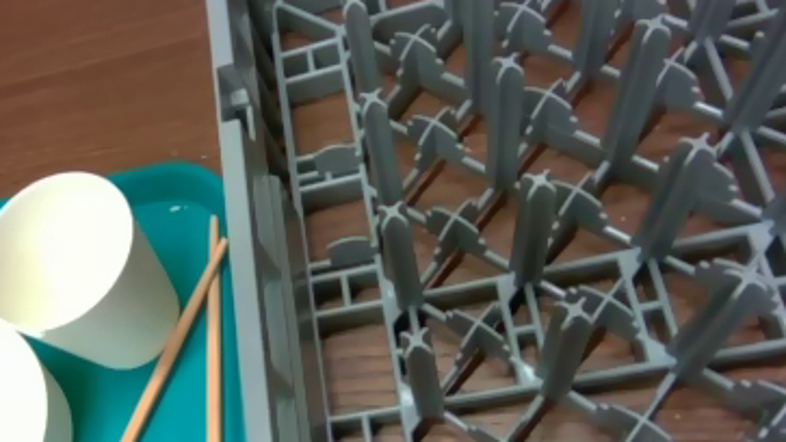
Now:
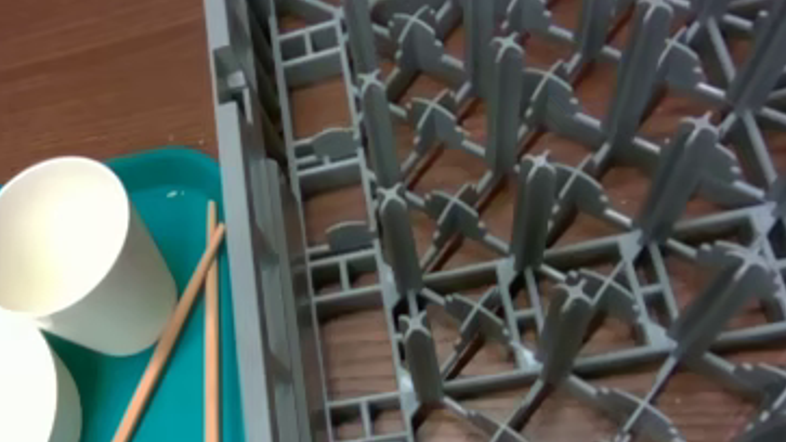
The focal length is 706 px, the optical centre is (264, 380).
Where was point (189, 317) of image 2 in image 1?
[191, 331]
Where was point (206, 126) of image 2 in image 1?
[210, 142]
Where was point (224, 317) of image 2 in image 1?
[226, 332]
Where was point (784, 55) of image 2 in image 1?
[781, 75]
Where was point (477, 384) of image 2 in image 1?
[477, 399]
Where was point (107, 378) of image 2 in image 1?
[100, 392]
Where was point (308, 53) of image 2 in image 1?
[310, 70]
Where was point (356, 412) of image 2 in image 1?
[357, 427]
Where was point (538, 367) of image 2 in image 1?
[538, 382]
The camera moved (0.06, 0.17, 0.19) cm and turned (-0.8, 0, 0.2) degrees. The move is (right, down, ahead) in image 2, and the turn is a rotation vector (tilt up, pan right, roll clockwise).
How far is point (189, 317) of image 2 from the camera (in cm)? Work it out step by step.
Match in image 1: (191, 331)
Lens distortion: small
Without the rotation = (191, 331) rotated by (0.8, 0, -0.2) degrees = (191, 321)
Shift in y = 321 - 317 = 4 px, too small to triangulate
Depth ≈ 36.7 cm
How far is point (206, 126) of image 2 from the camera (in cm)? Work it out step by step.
Match in image 1: (210, 142)
Lens distortion: small
Without the rotation = (210, 142) rotated by (0.8, 0, -0.2) degrees = (209, 131)
Shift in y = 131 - 126 = 5 px, too small to triangulate
Depth ≈ 40.7 cm
